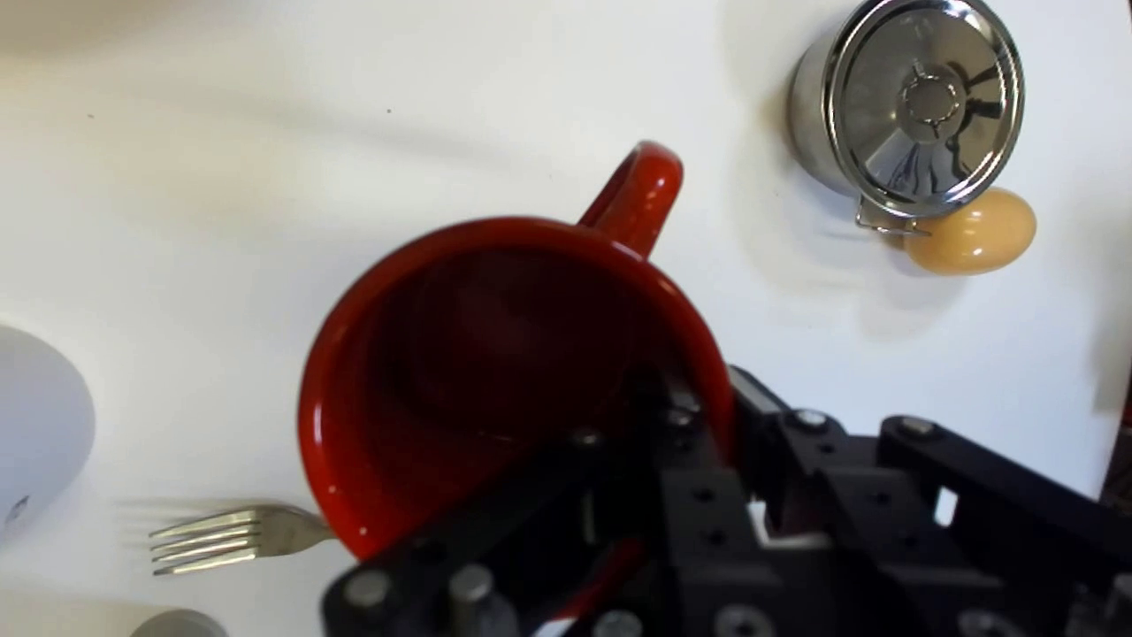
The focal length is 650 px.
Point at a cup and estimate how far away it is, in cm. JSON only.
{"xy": [485, 337], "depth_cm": 18.6}
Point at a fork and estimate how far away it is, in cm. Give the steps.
Location: (265, 529)
Opposite edges: (235, 510), (244, 560)
Size in pixels = √((244 − 235)² + (560 − 510)²) = 51 px
Physical size ≈ 2.4 cm
Distance from the camera = focal length × physical size / size in pixels = 650 × 2.4 / 51 = 30.6 cm
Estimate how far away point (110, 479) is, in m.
0.28
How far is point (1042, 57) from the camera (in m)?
0.35
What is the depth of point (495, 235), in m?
0.13
